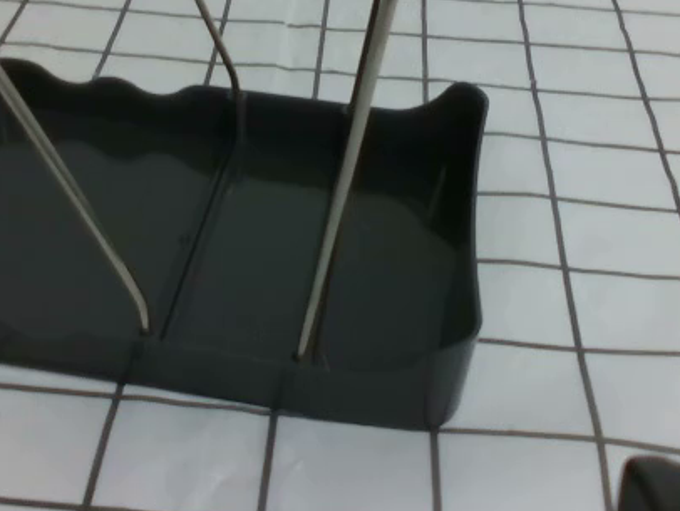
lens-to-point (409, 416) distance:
324 millimetres.
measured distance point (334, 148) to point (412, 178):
35 millimetres.
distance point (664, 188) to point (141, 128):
223 millimetres.
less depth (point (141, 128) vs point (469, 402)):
Point (469, 402).
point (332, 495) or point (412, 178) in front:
Point (332, 495).
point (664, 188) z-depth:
439 millimetres.
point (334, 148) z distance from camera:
427 millimetres.
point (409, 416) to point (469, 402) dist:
28 millimetres.
